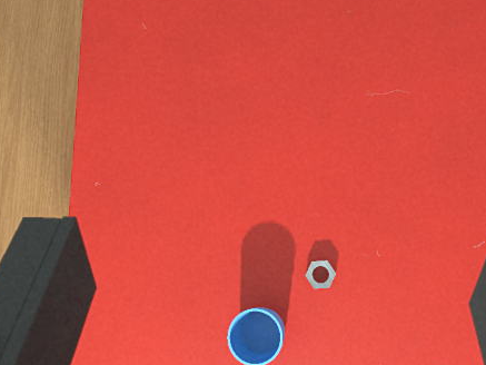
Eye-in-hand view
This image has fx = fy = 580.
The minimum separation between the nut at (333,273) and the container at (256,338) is 3.2cm.
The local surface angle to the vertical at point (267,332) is 90°.
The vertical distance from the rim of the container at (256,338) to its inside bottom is 3.5cm.
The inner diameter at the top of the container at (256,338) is 3.4cm.
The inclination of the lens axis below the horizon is 78°.
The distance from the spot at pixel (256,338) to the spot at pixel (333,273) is 7.3cm.
